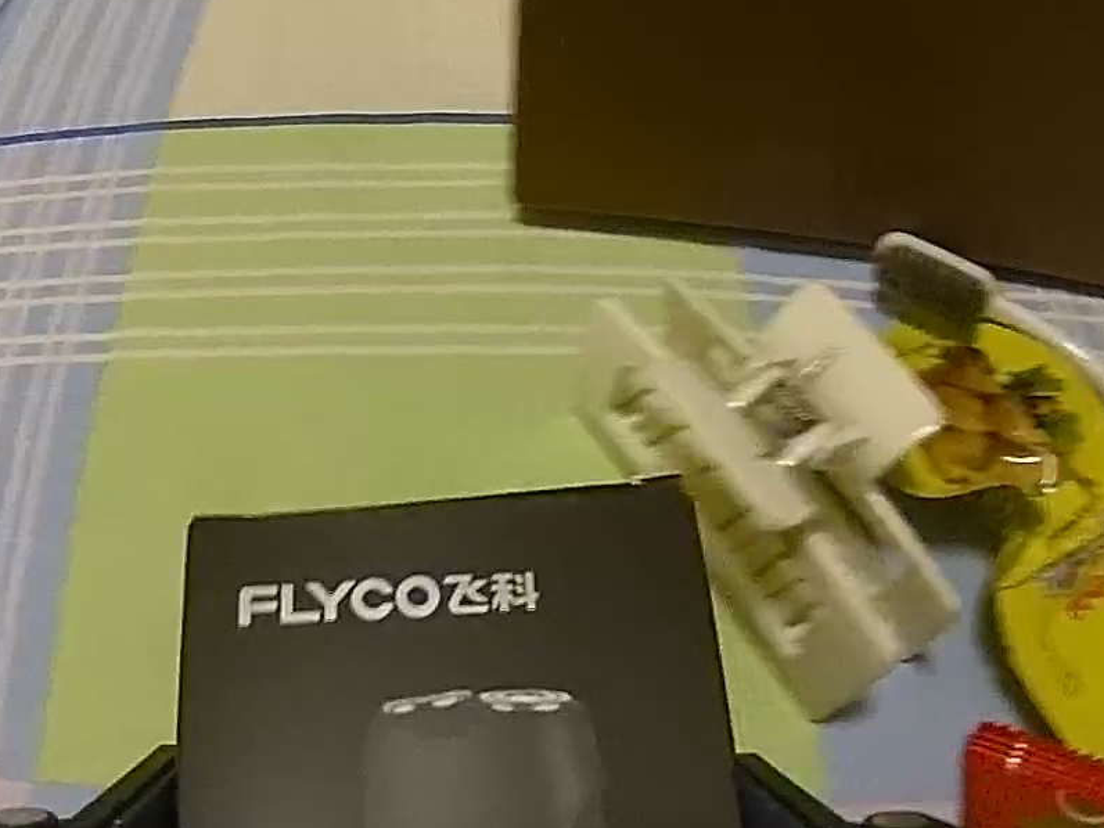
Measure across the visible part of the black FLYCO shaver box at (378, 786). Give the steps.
True size: about 7.4 cm
Edge pixels: (181, 802), (730, 758)
Apparent size = sqrt((730 - 181)^2 + (802 - 758)^2) = 551 px
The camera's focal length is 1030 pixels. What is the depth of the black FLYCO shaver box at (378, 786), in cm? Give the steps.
Depth = focal length * true size / apparent size = 1030 * 7.4 / 551 = 13.8 cm
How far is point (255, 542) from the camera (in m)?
0.15
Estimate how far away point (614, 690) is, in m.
0.14
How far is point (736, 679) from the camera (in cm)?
19.1
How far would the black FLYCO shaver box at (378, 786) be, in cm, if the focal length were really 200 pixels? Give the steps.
Depth = focal length * true size / apparent size = 200 * 7.4 / 551 = 2.7 cm
